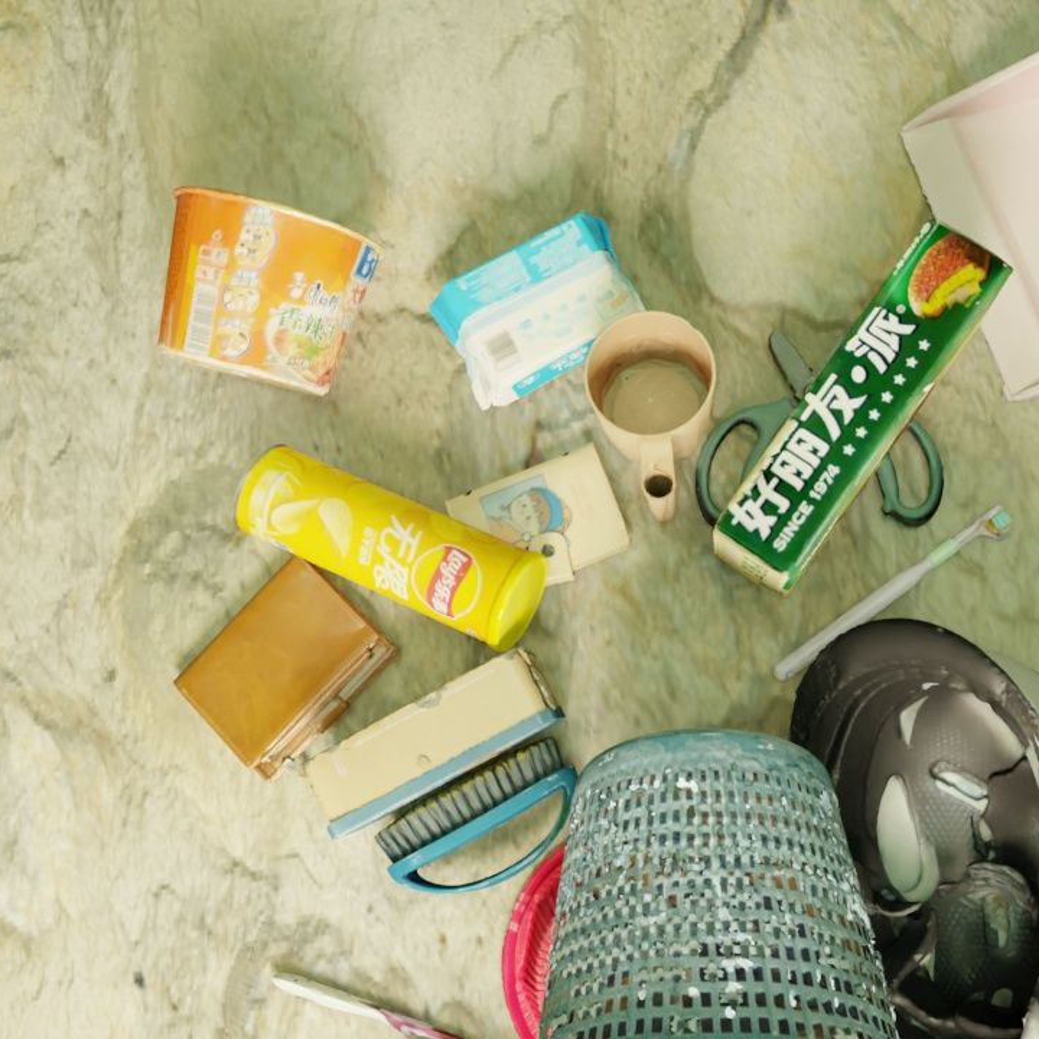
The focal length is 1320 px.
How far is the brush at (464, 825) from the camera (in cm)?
88.6
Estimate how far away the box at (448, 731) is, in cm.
88.4
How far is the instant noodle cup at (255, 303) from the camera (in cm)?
92.3
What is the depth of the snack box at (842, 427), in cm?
85.0
